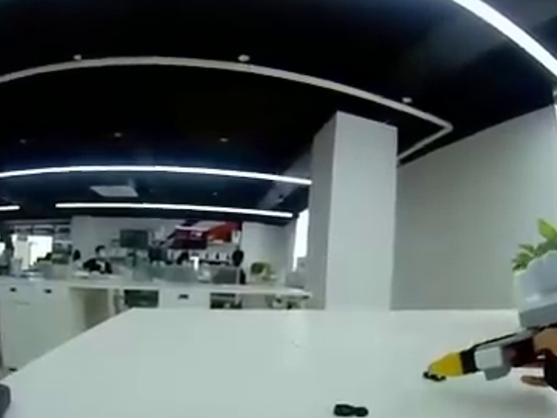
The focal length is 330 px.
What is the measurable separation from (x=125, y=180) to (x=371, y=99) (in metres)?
4.293

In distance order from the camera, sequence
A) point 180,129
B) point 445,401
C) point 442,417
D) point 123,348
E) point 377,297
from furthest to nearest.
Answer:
point 180,129, point 377,297, point 123,348, point 445,401, point 442,417

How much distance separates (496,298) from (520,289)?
2.683 m

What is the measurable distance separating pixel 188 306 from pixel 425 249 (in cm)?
259.0

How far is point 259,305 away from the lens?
3528mm

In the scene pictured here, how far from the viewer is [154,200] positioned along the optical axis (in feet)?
18.910

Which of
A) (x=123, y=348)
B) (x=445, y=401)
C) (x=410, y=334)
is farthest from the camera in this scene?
(x=410, y=334)

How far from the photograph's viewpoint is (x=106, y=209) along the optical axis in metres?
5.652

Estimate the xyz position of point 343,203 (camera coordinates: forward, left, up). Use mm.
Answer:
(3228, -648, 59)

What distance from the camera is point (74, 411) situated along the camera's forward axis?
227 millimetres

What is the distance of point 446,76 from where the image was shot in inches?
97.40

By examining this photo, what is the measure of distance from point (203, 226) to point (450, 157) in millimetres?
4214

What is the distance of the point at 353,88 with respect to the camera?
9.793 ft

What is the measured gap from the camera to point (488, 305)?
234.5 centimetres

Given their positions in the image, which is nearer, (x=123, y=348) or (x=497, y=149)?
(x=123, y=348)

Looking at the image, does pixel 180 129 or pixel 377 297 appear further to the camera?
pixel 180 129

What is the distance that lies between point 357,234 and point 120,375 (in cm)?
302.0

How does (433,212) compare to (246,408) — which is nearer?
(246,408)

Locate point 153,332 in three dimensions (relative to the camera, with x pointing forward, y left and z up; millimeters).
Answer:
(624, 277, -243)

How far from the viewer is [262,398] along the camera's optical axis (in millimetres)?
299

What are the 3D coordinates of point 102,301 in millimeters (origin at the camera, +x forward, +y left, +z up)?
(2580, 1640, -722)

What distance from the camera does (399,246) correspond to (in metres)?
3.893

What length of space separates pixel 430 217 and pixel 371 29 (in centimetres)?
218.4
